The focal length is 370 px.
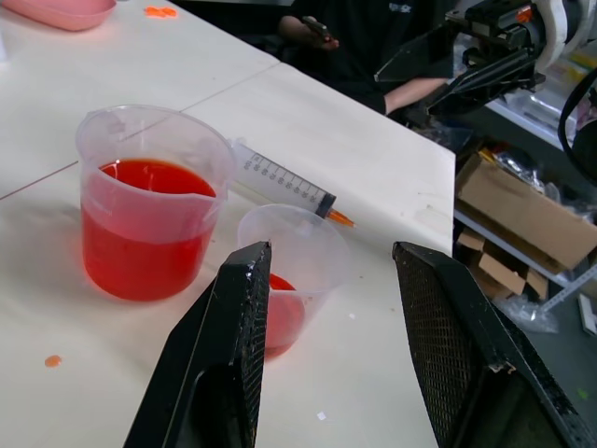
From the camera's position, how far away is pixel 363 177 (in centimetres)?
51.8

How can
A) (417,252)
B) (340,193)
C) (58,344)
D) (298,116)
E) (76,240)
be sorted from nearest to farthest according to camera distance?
(417,252), (58,344), (76,240), (340,193), (298,116)

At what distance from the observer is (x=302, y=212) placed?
267 millimetres

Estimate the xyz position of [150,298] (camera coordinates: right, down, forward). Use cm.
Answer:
(-10.6, 5.3, 26.5)

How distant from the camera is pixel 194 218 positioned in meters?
0.226

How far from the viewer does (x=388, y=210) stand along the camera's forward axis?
0.480 meters

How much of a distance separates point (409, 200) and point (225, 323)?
1.616ft

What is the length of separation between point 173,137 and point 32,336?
15.9 centimetres

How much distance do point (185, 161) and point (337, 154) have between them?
302 mm

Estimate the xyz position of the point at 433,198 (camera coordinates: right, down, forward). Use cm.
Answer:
(20.6, -4.0, 55.9)

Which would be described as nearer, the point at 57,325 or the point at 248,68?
the point at 57,325

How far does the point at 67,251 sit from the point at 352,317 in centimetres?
23.2

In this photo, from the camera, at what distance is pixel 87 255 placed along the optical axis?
253 mm

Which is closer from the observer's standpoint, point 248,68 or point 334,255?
point 334,255

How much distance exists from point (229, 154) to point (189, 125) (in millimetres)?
37

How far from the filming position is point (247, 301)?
70 millimetres

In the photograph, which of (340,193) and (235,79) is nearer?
(340,193)

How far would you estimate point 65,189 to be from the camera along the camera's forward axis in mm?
312

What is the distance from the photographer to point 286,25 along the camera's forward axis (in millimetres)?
1209

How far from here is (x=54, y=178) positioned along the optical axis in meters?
0.316

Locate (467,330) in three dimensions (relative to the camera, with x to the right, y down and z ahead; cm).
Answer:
(2.9, 1.8, 6.3)

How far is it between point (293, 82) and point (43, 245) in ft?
1.752

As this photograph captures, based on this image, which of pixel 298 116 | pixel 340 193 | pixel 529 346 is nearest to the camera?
pixel 529 346
